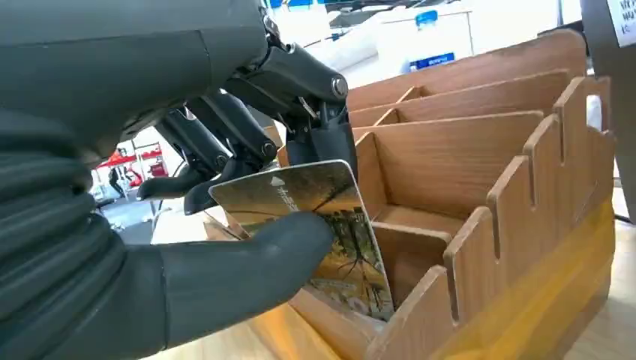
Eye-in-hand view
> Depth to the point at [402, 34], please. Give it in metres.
0.48m
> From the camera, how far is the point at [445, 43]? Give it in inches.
18in
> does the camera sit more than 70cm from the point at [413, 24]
No
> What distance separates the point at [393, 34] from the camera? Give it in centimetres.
48cm
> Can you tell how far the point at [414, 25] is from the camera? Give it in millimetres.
481mm
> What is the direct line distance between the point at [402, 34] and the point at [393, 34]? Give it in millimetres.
15mm
